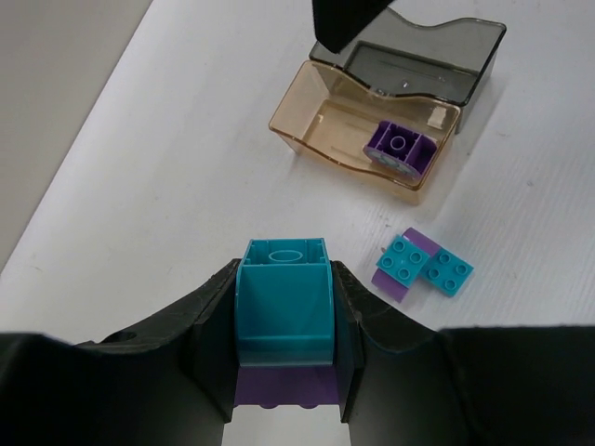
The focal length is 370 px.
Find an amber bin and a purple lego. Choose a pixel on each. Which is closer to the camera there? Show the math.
Amber bin: at (327, 115), depth: about 41.0 cm
Purple lego: at (405, 150), depth: about 33.4 cm
Depths: 33.4 < 41.0
Answer: purple lego
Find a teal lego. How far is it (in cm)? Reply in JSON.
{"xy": [284, 282], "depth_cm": 12.3}
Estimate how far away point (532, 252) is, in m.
0.314
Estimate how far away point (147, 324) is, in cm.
8.4
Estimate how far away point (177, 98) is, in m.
0.493
